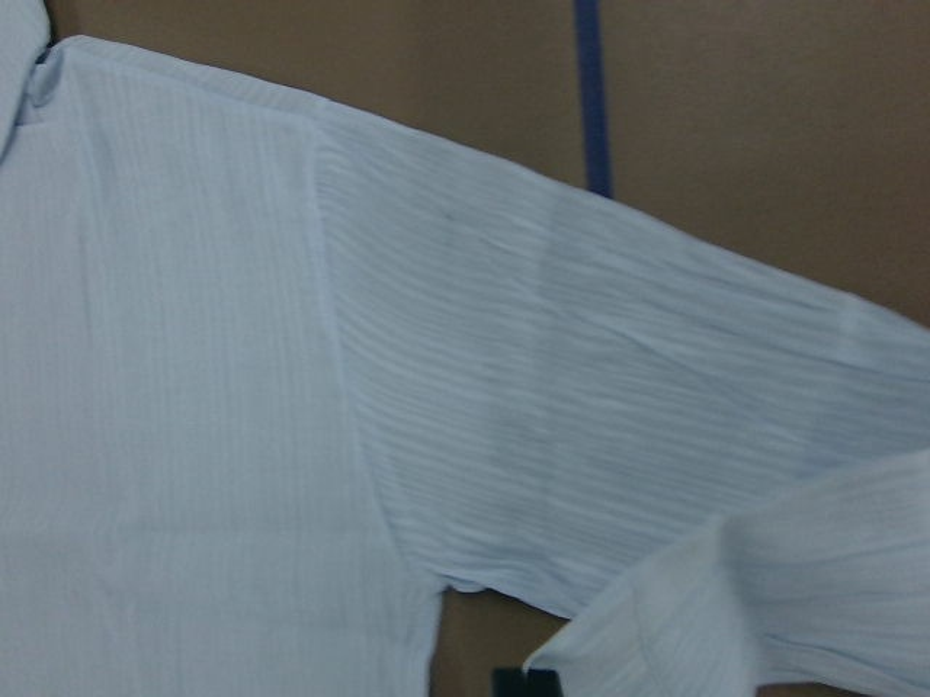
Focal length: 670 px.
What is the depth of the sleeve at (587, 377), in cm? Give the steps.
Real size ≈ 16.5 cm
Endpoints: (506, 592), (648, 216)
Size in pixels = sqrt((648 - 506)^2 + (592 - 216)^2) = 402 px
Depth = focal length * real size / size in pixels = 670 * 16.5 / 402 = 27.5 cm
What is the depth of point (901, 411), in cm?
24.3
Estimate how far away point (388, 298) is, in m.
0.290
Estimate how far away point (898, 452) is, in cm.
24.2
